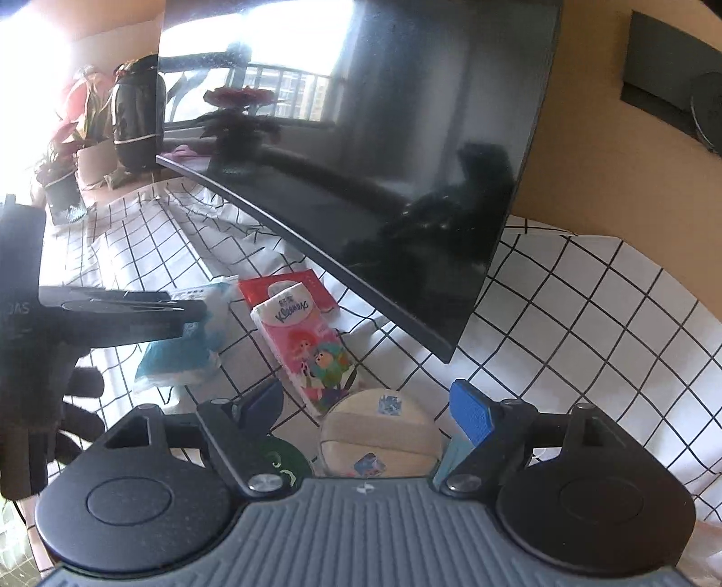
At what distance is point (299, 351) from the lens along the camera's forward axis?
11.49 inches

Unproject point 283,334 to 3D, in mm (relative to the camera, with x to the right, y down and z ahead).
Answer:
(-74, 23, 289)

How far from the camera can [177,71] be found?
419mm

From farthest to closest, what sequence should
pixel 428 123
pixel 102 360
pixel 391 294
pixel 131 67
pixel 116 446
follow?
pixel 131 67
pixel 102 360
pixel 391 294
pixel 428 123
pixel 116 446

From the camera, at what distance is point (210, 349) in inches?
10.99

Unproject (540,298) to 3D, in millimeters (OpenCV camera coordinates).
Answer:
(171, -10, 301)

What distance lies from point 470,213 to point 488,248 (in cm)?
2.4

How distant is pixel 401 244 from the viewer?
239 mm

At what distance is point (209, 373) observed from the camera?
0.278 meters

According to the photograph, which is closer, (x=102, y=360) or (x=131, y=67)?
(x=102, y=360)

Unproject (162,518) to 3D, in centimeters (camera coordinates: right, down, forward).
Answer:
(-3.5, 3.6, 4.1)

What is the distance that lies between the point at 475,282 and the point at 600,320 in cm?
16.9

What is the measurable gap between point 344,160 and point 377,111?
0.051m

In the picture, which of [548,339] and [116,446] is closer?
[116,446]

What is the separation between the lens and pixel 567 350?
276mm

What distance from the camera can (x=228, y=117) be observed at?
355 mm

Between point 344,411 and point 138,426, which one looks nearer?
point 138,426

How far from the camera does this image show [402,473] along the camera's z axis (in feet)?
0.782

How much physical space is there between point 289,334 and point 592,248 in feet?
0.955

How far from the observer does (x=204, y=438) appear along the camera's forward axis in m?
0.077

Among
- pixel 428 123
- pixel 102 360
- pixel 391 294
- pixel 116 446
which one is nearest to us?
pixel 116 446

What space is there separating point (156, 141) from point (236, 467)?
2.592 feet

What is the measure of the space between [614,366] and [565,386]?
5.6 cm
